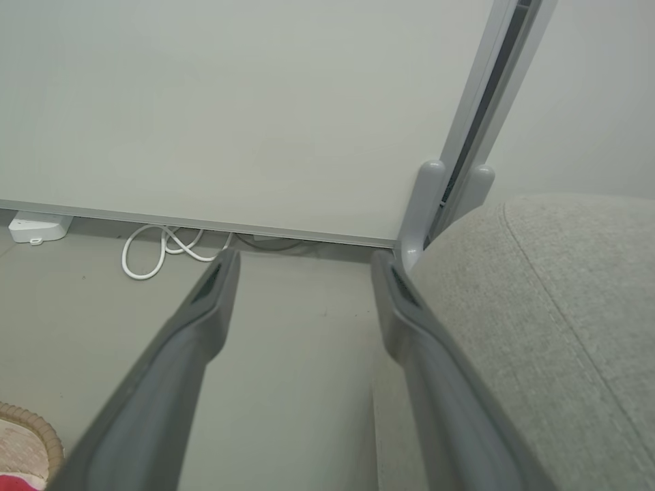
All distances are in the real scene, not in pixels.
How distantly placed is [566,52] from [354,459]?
1.890 ft

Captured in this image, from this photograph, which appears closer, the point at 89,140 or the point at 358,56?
the point at 358,56

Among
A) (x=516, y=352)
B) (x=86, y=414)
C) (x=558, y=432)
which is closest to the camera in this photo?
(x=558, y=432)

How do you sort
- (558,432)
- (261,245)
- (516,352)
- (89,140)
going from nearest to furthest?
(558,432), (516,352), (89,140), (261,245)

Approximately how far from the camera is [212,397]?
43.2 centimetres

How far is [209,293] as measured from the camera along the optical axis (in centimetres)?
8.6

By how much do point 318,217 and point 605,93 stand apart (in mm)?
446

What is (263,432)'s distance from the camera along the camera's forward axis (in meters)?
0.409

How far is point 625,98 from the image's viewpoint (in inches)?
18.16

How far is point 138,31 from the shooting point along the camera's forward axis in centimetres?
40.6

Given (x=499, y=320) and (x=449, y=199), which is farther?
(x=449, y=199)

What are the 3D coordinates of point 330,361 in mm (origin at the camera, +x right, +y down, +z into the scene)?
(3, 173, 499)

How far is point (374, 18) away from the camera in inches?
15.98

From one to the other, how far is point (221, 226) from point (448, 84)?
0.427 m

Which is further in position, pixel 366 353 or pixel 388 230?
pixel 388 230

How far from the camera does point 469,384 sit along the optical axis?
0.064 meters

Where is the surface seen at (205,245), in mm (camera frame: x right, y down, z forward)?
(-244, 1, 653)

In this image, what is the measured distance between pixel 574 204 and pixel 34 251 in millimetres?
797

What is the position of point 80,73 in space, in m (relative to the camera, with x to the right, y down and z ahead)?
(-0.346, -0.241, 0.434)

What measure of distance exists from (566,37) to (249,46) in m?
0.401

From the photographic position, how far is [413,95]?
1.522ft

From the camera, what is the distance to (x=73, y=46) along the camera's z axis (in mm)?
413

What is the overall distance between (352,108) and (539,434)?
17.12 inches
